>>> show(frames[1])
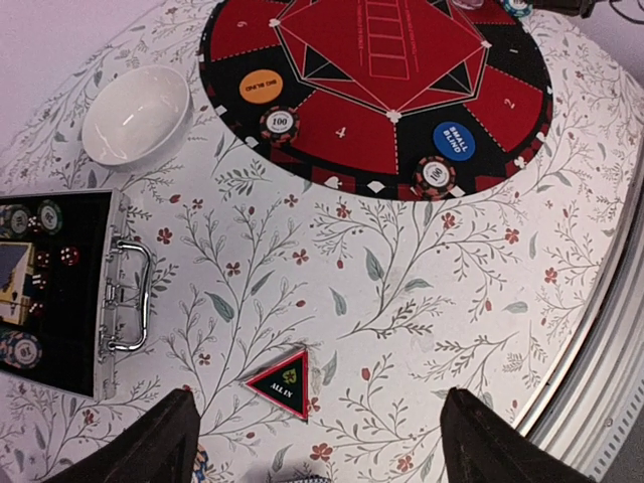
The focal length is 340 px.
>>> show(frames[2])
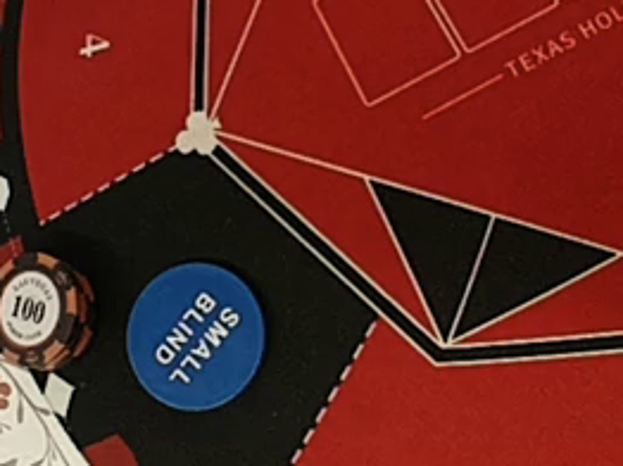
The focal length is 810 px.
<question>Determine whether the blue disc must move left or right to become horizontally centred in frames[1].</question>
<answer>left</answer>
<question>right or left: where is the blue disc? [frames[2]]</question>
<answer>left</answer>
